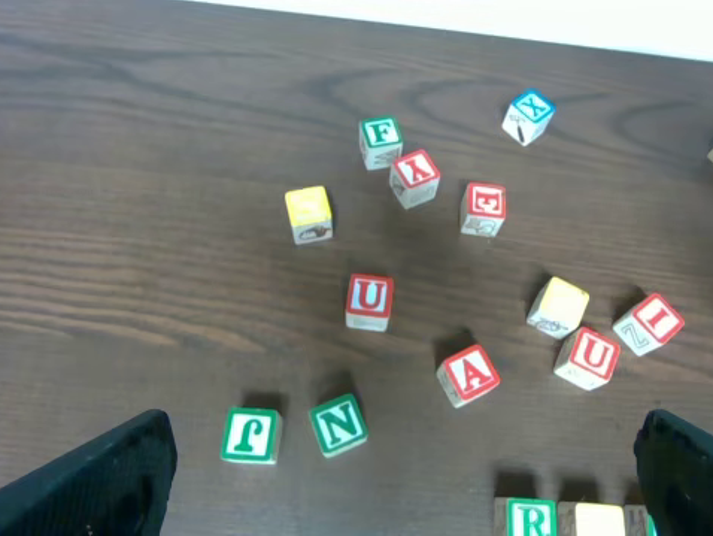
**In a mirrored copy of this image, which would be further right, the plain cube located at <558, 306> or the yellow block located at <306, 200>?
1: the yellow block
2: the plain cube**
1

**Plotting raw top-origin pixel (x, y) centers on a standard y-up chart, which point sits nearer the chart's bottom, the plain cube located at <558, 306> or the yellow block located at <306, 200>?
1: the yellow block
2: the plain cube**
1

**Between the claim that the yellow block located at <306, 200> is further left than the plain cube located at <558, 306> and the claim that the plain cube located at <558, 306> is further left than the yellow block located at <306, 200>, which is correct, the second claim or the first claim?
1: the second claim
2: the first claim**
2

